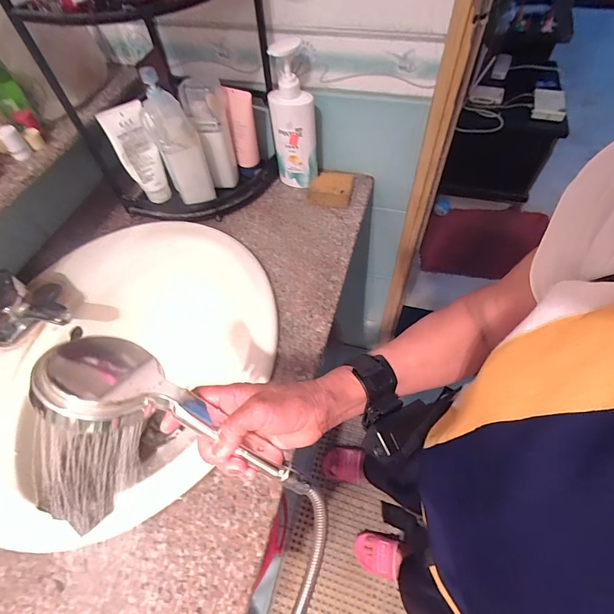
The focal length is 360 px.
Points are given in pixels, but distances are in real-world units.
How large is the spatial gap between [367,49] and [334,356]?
3.423ft

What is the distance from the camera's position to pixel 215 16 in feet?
2.044

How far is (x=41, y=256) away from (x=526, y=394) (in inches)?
33.25

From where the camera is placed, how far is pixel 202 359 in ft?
2.279

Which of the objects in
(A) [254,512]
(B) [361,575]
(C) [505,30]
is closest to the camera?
(A) [254,512]

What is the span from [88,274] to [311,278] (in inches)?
15.79

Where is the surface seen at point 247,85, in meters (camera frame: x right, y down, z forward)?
(-0.117, -0.437, 0.718)

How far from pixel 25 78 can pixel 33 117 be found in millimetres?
78

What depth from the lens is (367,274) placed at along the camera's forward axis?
1.287 meters

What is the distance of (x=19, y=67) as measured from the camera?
582 mm

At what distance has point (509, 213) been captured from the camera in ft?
5.706

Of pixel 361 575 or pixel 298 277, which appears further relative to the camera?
pixel 361 575

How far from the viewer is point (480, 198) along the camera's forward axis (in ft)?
5.581

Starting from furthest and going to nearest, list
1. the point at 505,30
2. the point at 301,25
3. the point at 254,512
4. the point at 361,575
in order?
1. the point at 505,30
2. the point at 361,575
3. the point at 301,25
4. the point at 254,512

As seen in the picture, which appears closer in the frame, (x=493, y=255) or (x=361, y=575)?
(x=361, y=575)

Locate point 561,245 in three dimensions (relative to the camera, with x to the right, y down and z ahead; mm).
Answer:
(176, -42, 251)

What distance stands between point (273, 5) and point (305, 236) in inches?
14.74

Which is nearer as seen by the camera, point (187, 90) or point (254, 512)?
point (254, 512)

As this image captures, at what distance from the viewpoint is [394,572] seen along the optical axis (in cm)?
99.8

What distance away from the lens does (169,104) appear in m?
0.615

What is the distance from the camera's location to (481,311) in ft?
1.180

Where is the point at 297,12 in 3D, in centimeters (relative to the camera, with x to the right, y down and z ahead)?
(-1.6, -48.4, 59.7)

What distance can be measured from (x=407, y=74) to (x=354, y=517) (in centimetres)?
117.6
